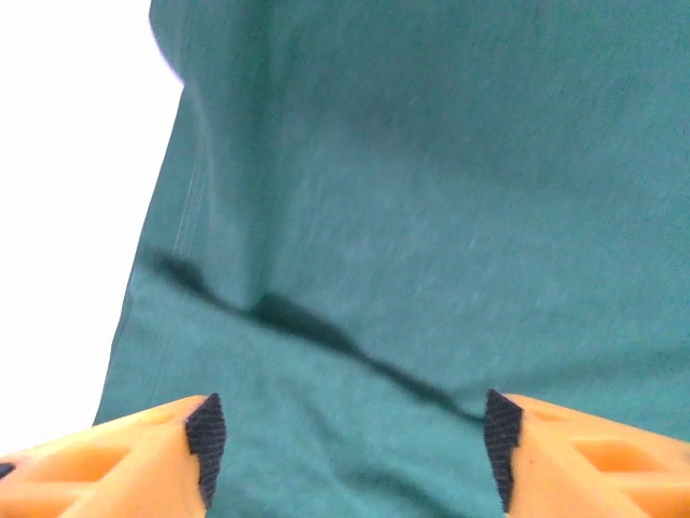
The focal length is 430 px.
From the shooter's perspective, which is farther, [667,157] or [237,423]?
[237,423]

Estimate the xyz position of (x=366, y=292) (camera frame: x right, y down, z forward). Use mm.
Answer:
(8, 14, 172)

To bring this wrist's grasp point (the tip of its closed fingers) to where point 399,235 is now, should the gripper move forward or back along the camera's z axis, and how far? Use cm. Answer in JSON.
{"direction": "forward", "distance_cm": 7.1}

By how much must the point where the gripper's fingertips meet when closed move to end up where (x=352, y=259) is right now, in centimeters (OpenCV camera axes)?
(0.1, -3.4, 7.6)

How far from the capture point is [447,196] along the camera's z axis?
6.25 inches

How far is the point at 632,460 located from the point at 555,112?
0.119m

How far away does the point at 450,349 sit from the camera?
0.173m

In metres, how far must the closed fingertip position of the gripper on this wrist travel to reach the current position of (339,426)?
0.103

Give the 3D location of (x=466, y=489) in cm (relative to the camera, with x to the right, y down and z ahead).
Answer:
(5.4, 10.3, 18.8)

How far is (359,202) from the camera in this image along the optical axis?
16.3 cm

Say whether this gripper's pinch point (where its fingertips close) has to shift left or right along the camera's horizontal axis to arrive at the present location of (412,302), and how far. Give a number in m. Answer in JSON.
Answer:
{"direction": "right", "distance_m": 0.025}

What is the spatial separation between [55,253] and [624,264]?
233 millimetres

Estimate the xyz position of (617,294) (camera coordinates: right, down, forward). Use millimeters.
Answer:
(103, 14, 160)

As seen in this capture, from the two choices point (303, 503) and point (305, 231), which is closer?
point (305, 231)

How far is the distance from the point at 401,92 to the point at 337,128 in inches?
1.04

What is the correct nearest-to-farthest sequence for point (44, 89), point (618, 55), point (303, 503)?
point (618, 55)
point (44, 89)
point (303, 503)

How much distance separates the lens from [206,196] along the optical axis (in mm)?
170

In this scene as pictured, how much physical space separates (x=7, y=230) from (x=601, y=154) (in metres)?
0.243

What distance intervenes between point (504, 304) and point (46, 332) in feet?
0.666

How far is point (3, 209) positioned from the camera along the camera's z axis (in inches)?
7.14

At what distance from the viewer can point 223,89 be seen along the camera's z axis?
0.521 ft

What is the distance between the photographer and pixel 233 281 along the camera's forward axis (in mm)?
177

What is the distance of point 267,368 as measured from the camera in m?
0.185

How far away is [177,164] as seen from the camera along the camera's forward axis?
16.8cm

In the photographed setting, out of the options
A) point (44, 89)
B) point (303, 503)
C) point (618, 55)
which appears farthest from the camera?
point (303, 503)

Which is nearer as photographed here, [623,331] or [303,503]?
[623,331]

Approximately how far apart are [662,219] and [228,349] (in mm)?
178
